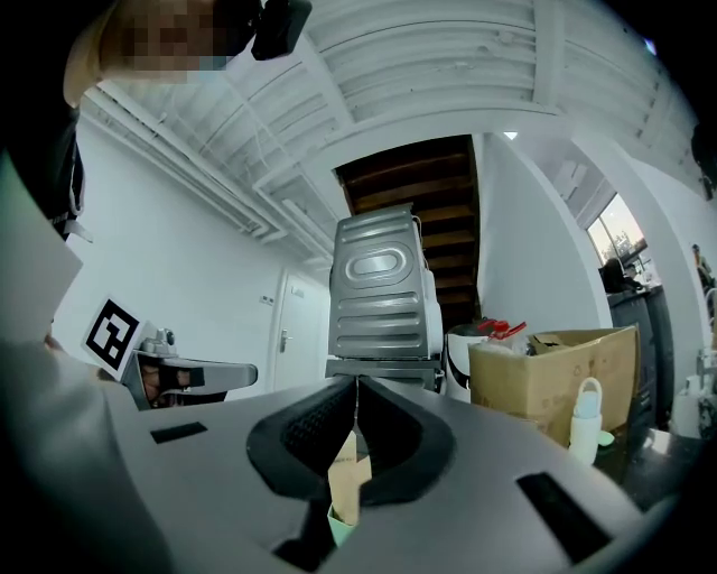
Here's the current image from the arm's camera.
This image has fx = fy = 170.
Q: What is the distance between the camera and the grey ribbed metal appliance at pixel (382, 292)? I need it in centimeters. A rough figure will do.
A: Approx. 79 cm
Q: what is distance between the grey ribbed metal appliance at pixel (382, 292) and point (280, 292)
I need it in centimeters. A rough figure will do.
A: Approx. 191 cm
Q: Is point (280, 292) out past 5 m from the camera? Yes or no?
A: No
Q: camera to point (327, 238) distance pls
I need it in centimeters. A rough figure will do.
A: Approx. 214 cm
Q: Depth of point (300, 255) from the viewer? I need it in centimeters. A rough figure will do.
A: Approx. 265 cm
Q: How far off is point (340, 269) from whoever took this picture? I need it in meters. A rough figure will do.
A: Approx. 0.92 m
